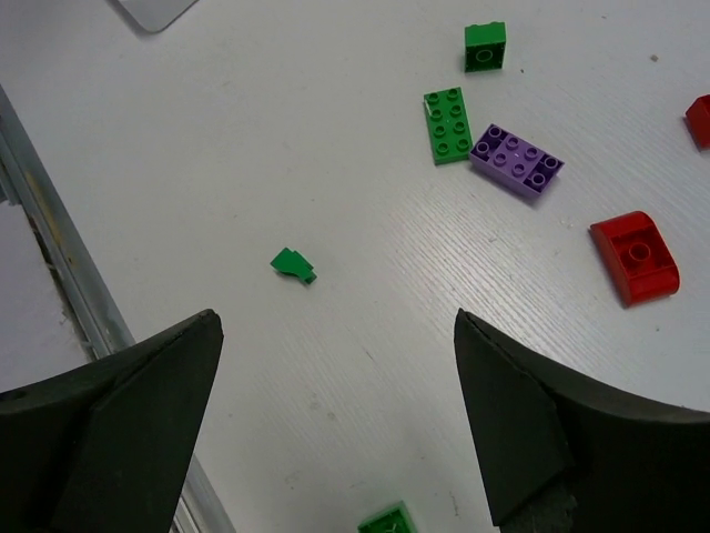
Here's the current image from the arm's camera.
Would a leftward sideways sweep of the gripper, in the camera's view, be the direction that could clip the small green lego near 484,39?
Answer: no
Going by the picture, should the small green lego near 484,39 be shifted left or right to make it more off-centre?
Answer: right
